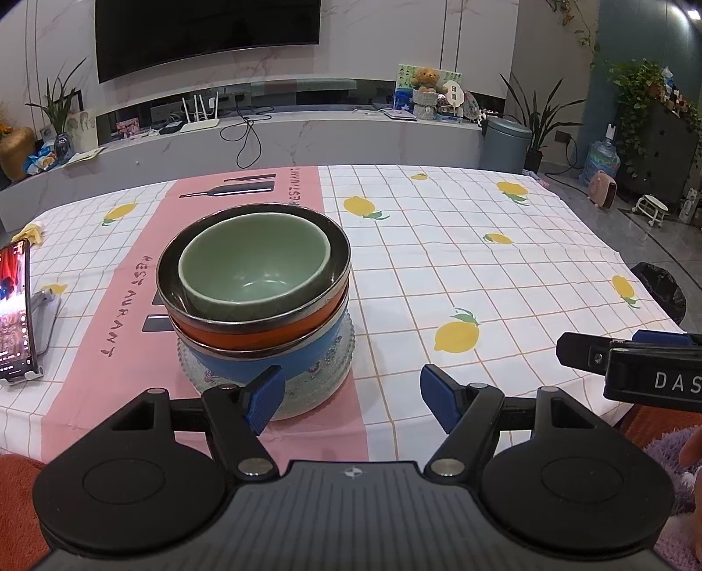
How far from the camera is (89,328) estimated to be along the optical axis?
0.939 ft

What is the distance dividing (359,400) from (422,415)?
0.053 m

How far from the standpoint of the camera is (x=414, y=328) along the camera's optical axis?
0.317m

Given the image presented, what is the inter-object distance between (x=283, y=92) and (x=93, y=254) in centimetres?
153.5

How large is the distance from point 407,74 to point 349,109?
389mm

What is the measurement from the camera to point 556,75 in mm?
1537

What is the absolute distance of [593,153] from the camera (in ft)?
6.012

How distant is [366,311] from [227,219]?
167 millimetres

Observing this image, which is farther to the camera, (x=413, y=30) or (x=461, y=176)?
(x=413, y=30)

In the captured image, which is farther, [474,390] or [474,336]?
[474,336]

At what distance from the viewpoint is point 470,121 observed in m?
1.622

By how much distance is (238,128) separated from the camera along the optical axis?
134.8 cm

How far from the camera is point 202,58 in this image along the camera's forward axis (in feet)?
4.141

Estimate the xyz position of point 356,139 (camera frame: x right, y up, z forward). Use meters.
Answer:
(0.019, 0.767, 1.512)

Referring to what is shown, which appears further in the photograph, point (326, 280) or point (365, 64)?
point (365, 64)

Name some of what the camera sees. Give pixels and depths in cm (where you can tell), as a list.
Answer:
- green bowl (255, 263): 23.0 cm
- blue bowl (245, 360): 17.4 cm
- orange steel-rimmed bowl (263, 337): 16.6 cm
- yellow cloth (33, 233)
- clear glass plate (306, 391)
- stand (45, 322)

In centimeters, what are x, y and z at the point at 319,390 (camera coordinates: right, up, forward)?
(-2.5, -7.3, 24.0)

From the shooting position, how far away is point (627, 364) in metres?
0.084
